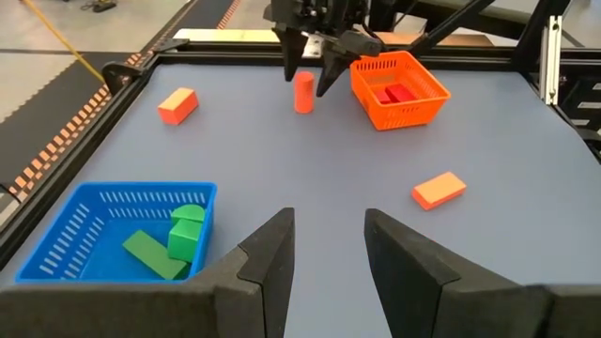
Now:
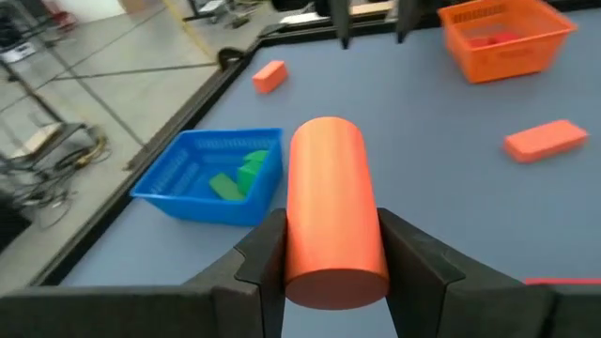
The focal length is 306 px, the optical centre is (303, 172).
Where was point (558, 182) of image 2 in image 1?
[452, 226]
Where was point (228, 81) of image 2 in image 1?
[122, 106]
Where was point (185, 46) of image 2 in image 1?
[22, 24]
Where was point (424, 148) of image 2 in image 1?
[349, 196]
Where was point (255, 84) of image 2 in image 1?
[162, 114]
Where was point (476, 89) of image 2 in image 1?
[382, 136]
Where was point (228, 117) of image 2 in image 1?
[129, 154]
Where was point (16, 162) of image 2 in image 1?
out of view
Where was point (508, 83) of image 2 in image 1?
[405, 131]
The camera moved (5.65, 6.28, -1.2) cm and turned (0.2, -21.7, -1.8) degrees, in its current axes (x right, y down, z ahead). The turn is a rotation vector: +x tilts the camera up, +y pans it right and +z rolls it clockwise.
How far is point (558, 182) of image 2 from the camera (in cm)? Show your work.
In image 1: (452, 226)
Lens distortion: small
Corrected for the turn = (452, 226) rotated by (-0.2, 21.7, 1.8) degrees = (636, 254)
Disparity in x = 636 − 558 = 78 px
Pixels from centre = 636 − 303 = 333 px
Depth = (focal length × move right − pixels from centre × move ahead) / disparity = (306 × 5.65 − 333 × (-1.2)) / 78 = (1728.9 − (-399.6)) / 78 = 2128.5 / 78 = 27.3 cm
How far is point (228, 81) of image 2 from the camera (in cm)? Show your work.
In image 1: (122, 106)
Lens distortion: small
Corrected for the turn = (122, 106) rotated by (-0.2, 21.7, 1.8) degrees = (257, 112)
Disparity in y = 112 − 81 = 31 px
Pixels from centre = 112 − 172 = -60 px
Depth = (focal length × move down − pixels from centre × move ahead) / disparity = (306 × 6.28 − (-60) × (-1.2)) / 31 = (1921.68 − 72) / 31 = 1849.68 / 31 = 59.7 cm
